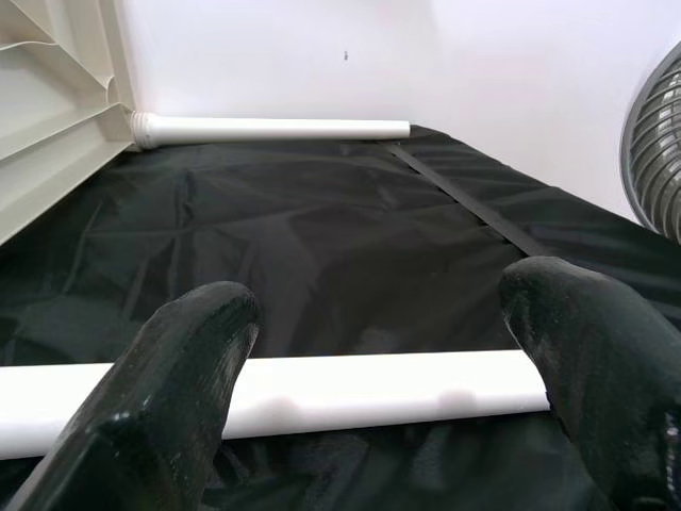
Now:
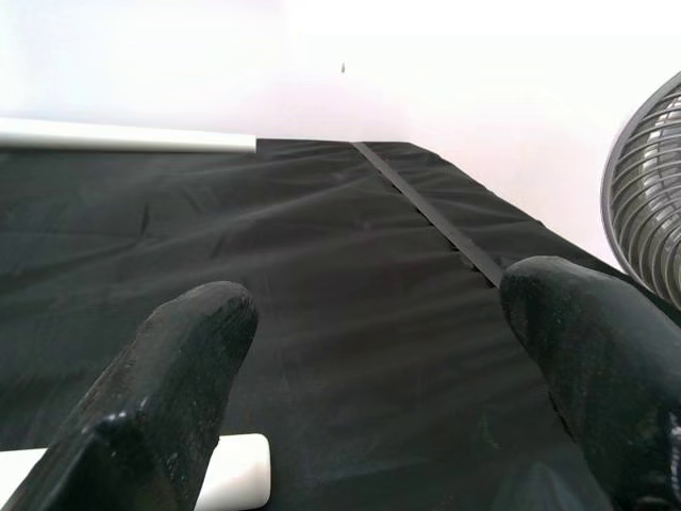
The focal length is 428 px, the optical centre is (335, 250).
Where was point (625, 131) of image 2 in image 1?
[642, 92]
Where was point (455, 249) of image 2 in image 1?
[484, 224]
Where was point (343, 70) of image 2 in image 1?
[346, 58]
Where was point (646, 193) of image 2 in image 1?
[664, 154]
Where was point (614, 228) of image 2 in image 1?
[635, 189]
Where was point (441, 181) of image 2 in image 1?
[456, 159]
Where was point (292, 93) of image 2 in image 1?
[299, 84]
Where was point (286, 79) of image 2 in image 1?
[293, 71]
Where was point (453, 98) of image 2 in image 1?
[458, 76]
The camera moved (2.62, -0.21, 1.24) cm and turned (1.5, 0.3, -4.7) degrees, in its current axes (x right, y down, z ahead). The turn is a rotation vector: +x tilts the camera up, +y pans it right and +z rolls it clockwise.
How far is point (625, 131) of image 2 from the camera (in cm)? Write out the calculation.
In image 1: (642, 92)
Lens distortion: small
Corrected for the turn = (642, 92) rotated by (-1.5, -0.3, 4.7) degrees = (647, 130)
Parallax in x = 647 - 625 = 22 px
Pixels from centre = 647 - 335 = 312 px
Depth = (focal length × move right - pixels from centre × move ahead) / parallax = (428 × 2.62 - 312 × 1.24) / 22 = (1121.36 - 386.88) / 22 = 734.48 / 22 = 33.4 cm
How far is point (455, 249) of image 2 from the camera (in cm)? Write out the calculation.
In image 1: (484, 224)
Lens distortion: small
Corrected for the turn = (484, 224) rotated by (-1.5, -0.3, 4.7) degrees = (483, 247)
Parallax in x = 483 - 455 = 28 px
Pixels from centre = 483 - 335 = 148 px
Depth = (focal length × move right - pixels from centre × move ahead) / parallax = (428 × 2.62 - 148 × 1.24) / 28 = (1121.36 - 183.52) / 28 = 937.84 / 28 = 33.5 cm
